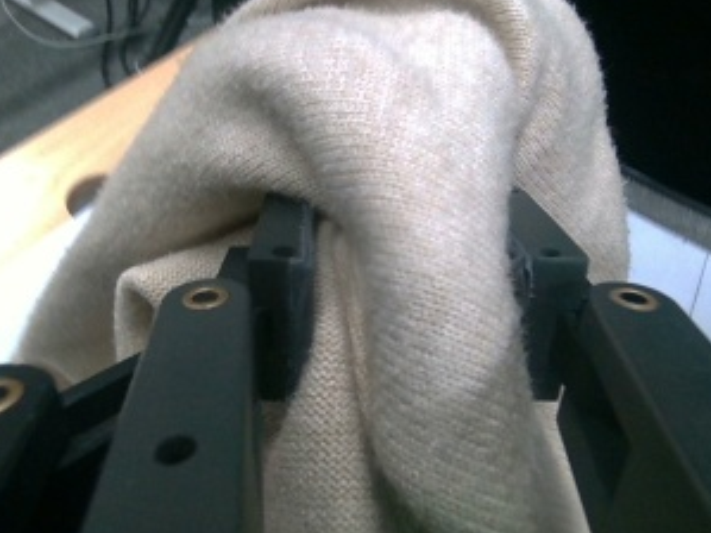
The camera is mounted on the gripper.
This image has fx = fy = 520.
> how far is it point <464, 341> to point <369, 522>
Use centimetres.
3.7
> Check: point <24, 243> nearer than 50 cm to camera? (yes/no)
yes
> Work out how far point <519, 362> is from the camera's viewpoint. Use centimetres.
8.7
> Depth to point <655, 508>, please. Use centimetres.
5.8
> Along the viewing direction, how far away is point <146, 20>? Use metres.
1.598
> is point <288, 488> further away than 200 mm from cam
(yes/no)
no
